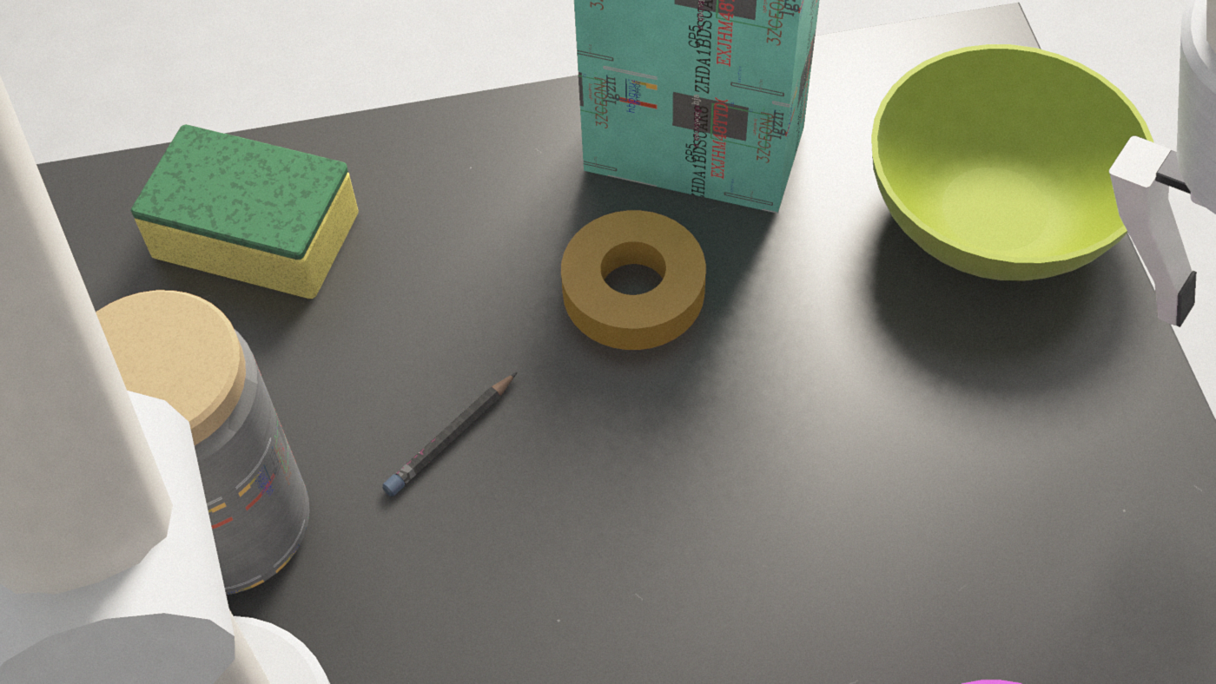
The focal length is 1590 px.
Looking at this photo, what's the depth of the pencil at (x=446, y=437) (cm)? A rough figure will do. Say it as you would aloud. Seventy-four centimetres.
Which is closer: the spot at (x=186, y=530), the sponge at (x=247, y=210)? The spot at (x=186, y=530).
Check which of the bowl at (x=1004, y=160) and the spot at (x=25, y=416) is farther from the camera. The bowl at (x=1004, y=160).
I'd like the distance from the camera to the spot at (x=644, y=451). Answer in cm. A rough figure will do. Say it as you would aloud. Seventy-four centimetres.
